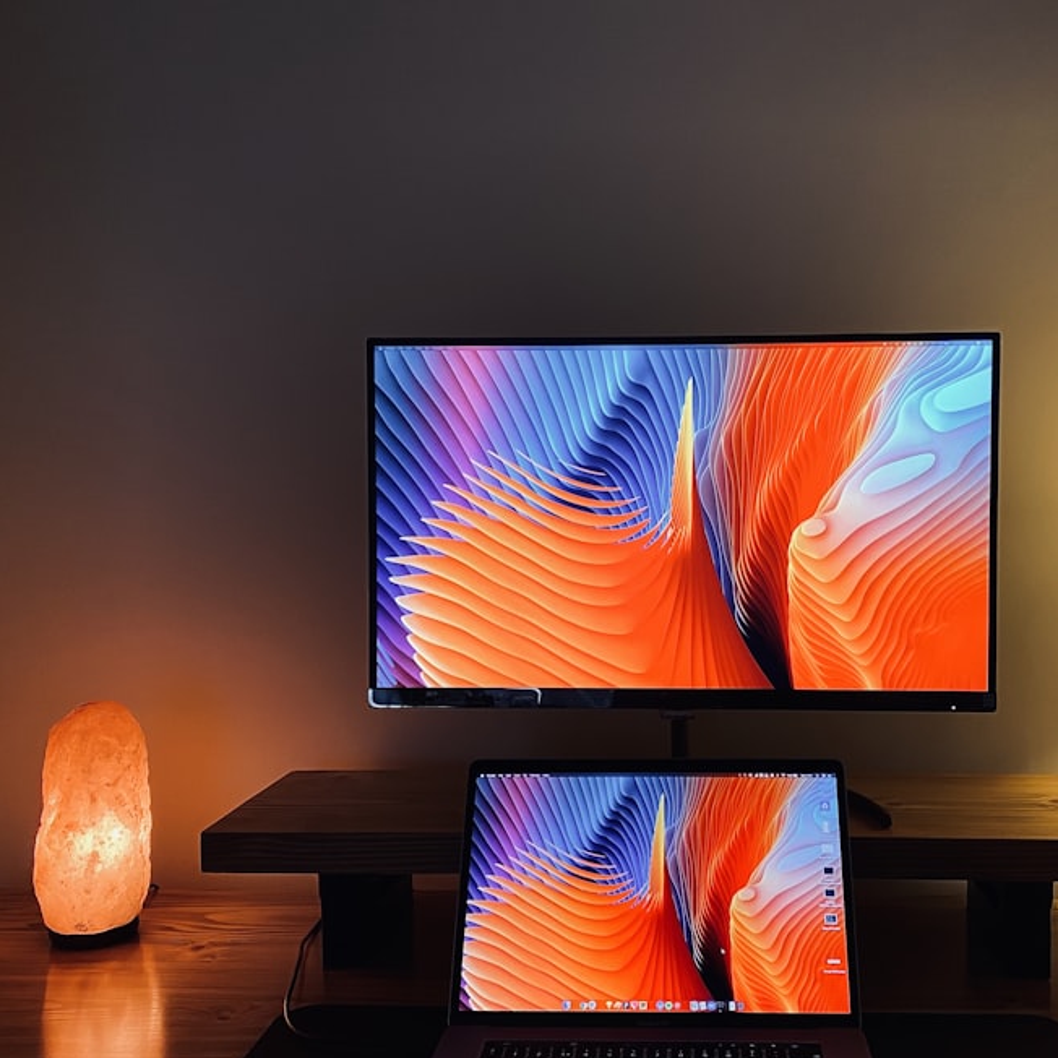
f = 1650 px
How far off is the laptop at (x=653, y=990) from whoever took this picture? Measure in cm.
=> 127.1 cm
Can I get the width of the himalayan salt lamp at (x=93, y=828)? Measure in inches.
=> 3.9 in
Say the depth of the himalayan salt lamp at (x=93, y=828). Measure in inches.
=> 58.2 in
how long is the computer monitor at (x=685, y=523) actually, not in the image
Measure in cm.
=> 51.7 cm
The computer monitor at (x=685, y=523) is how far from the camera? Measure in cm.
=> 137.1 cm
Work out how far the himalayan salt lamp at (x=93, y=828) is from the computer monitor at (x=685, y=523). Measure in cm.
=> 60.3 cm
